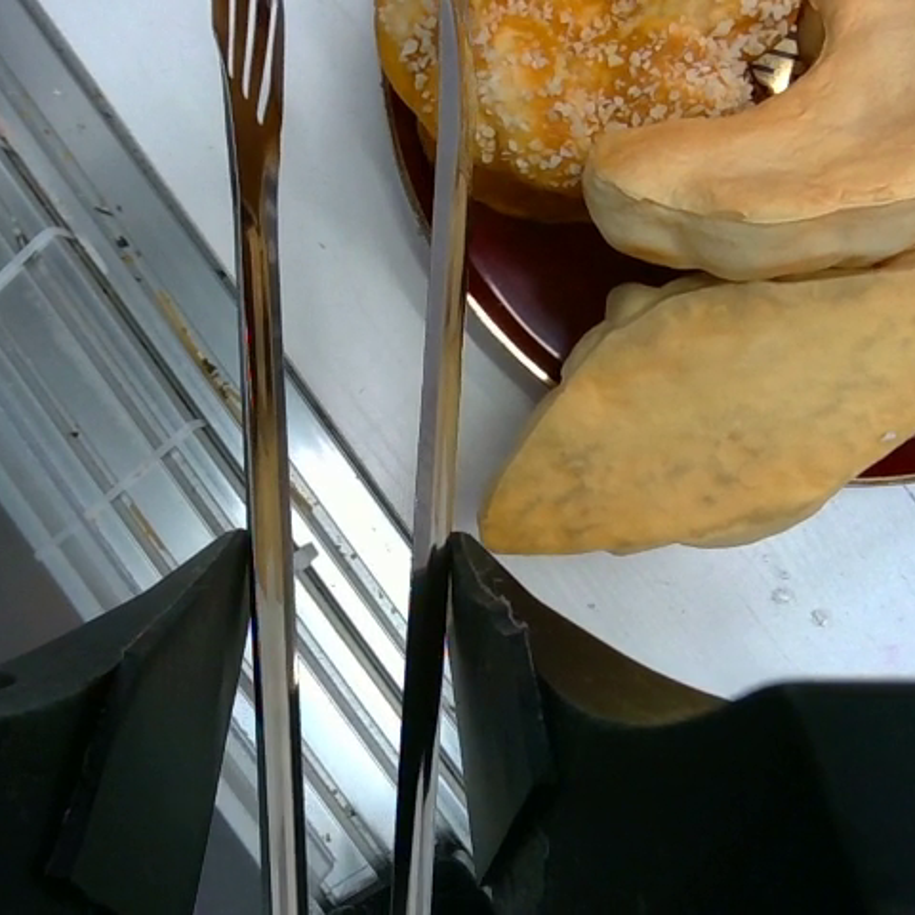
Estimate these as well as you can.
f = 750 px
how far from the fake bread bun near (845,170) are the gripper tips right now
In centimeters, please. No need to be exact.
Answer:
Straight-line range from the fingertips to the fake bread bun near (845,170): 14 centimetres.
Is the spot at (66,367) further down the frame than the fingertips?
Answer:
No.
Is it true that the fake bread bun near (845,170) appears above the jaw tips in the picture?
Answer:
Yes.
